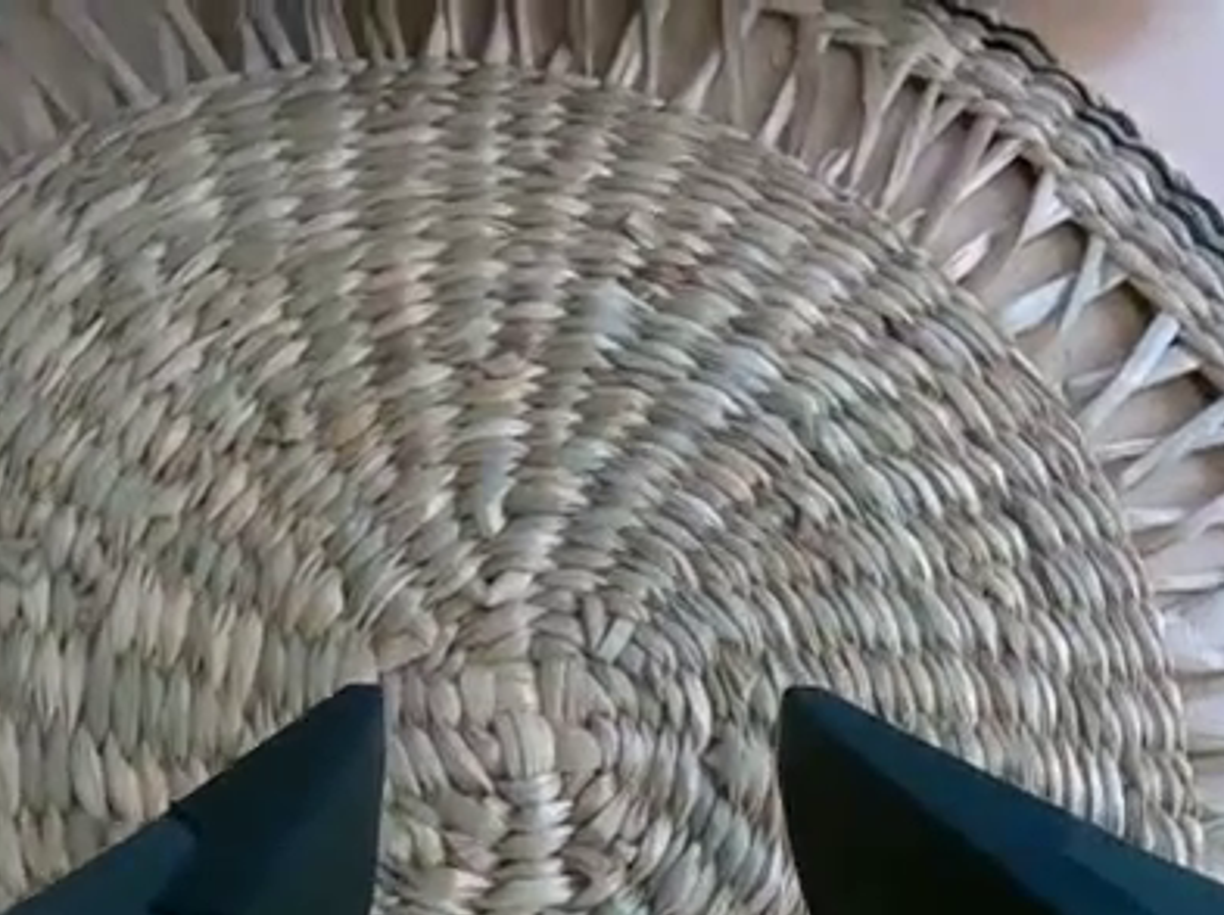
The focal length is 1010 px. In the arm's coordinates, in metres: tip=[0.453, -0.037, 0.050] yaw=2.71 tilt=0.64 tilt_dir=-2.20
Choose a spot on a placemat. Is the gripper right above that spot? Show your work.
Placemat: pixel (571, 468)
Where the gripper would land: (526, 769)
Error right in the picture ≈ 0.007 m
Error up in the picture ≈ 0.051 m
Picture right, in the arm's axes = (cos(yaw), sin(yaw)) = (cos(2.71), sin(2.71)) = (-0.908, 0.418)
Picture up, in the arm's axes = (-sin(yaw), cos(yaw)) = (-0.418, -0.908)
Move = error right × picture right + error up × picture up = 0.007 × (-0.908, 0.418) + 0.051 × (-0.418, -0.908) = (-0.028, -0.043) m
New position = tip + move = (0.453, -0.037) + (-0.028, -0.043) = (0.425, -0.080) m
Length of the move = √((-0.028)² + (-0.043)²) = 0.051 m
Lined up (within 0.02 m)? 0.051 ≥ 0.02, so no
